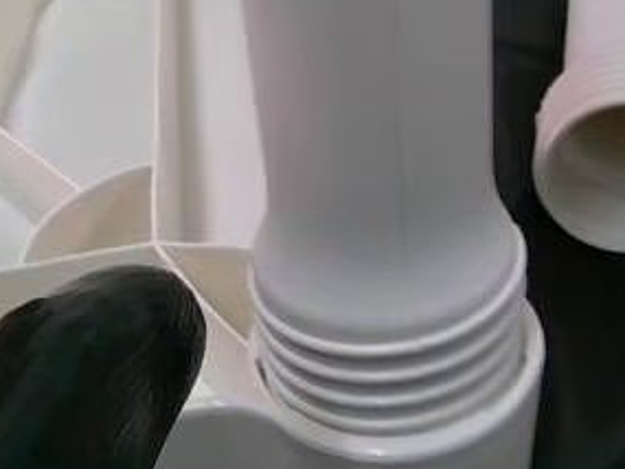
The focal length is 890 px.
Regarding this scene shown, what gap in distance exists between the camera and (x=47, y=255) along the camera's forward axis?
0.212 metres

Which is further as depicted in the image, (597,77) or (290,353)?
(597,77)

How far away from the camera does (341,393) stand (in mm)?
141

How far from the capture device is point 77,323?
0.079 m

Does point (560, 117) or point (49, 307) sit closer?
point (49, 307)

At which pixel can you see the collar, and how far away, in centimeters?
(387, 345), 13.4 centimeters

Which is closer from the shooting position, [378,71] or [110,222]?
[378,71]

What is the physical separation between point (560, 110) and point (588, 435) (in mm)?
92

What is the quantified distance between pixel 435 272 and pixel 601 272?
0.397 ft

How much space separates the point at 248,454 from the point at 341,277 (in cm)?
4.8

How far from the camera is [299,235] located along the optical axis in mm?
134

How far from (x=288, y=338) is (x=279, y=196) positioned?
0.077 feet

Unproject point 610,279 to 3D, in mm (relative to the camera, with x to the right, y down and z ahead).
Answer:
(81, 12, 233)

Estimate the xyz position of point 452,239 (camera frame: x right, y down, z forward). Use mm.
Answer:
(21, 1, 131)

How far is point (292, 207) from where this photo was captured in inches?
5.21

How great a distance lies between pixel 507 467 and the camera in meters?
0.159

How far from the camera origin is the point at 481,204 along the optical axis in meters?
0.133

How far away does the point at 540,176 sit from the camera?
233 mm
